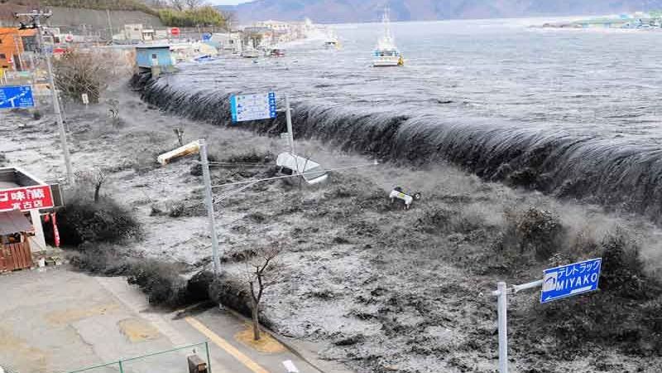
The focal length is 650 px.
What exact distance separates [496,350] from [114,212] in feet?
65.4

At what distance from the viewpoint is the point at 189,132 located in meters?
59.8

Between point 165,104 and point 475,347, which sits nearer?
point 475,347

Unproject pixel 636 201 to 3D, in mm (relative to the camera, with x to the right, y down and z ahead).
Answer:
(12867, 609, 27547)

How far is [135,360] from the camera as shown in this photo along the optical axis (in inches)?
575

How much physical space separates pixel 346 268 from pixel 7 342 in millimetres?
12239

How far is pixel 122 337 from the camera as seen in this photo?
65.2ft

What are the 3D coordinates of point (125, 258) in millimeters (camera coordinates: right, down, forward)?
(-8624, 3002, 27453)

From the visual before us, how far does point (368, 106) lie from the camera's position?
52188mm

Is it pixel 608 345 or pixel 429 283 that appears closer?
pixel 608 345

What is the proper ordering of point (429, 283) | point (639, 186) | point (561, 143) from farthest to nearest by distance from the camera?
point (561, 143)
point (639, 186)
point (429, 283)

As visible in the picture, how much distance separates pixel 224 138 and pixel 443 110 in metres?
18.8

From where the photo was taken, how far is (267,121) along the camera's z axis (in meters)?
54.0

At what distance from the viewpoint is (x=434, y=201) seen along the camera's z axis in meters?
32.9

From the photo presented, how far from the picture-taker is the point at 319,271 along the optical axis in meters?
25.9

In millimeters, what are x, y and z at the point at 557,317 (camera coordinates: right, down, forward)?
(6742, 3907, 19500)

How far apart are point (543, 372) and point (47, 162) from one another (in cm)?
4158

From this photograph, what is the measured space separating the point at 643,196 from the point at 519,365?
13.3m

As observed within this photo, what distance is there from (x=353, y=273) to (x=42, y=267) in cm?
1238

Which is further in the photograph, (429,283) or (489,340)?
(429,283)

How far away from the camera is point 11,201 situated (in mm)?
25641

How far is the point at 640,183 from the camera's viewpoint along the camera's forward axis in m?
28.1

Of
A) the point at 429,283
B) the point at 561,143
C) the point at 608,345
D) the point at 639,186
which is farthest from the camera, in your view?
the point at 561,143
